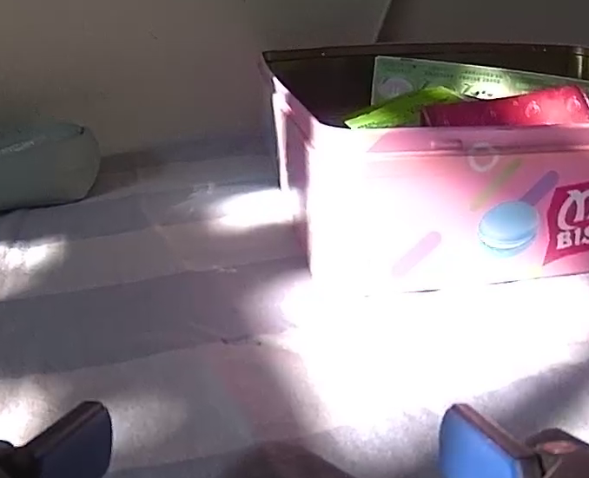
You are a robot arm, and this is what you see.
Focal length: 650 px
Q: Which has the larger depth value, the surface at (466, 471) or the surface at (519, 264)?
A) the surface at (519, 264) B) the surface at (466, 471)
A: A
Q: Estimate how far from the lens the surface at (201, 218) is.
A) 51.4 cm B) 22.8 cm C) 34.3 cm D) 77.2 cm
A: C
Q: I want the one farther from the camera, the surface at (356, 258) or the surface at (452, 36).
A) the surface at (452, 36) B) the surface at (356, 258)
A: A
